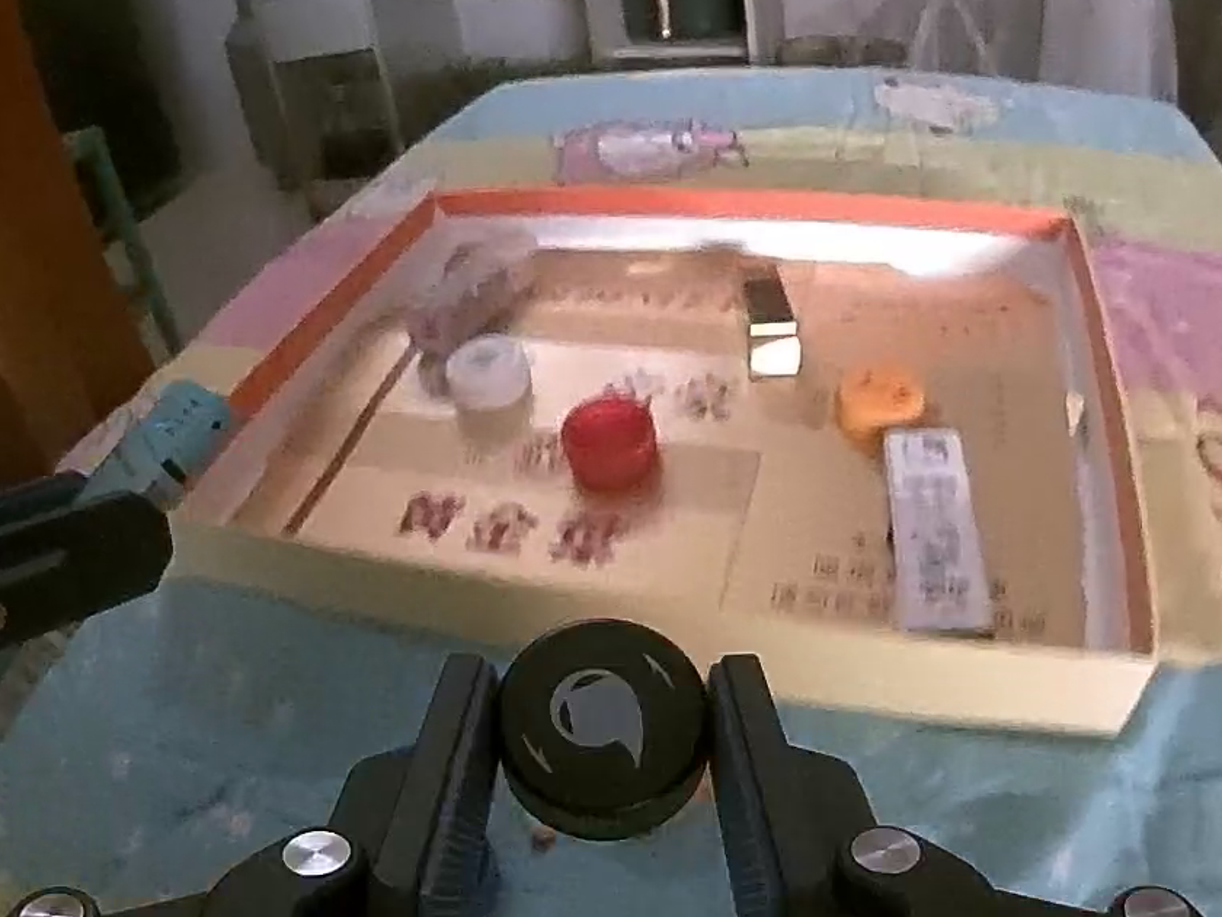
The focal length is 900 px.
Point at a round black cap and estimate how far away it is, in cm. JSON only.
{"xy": [597, 709], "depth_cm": 11.5}
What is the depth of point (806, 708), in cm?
21.5
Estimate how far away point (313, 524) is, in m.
0.295
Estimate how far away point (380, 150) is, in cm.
205.9
